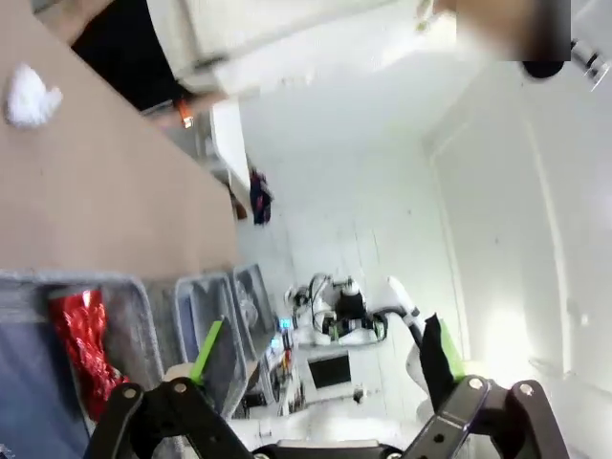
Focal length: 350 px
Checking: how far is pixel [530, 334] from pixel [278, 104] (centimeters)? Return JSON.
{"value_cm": 270.7}
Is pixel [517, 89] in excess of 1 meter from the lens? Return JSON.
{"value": true}
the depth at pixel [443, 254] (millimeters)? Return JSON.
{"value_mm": 3601}
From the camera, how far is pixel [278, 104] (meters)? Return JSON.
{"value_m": 2.760}
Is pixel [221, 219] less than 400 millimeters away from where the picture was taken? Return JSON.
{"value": false}
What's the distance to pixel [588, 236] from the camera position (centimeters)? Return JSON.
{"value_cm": 147.5}
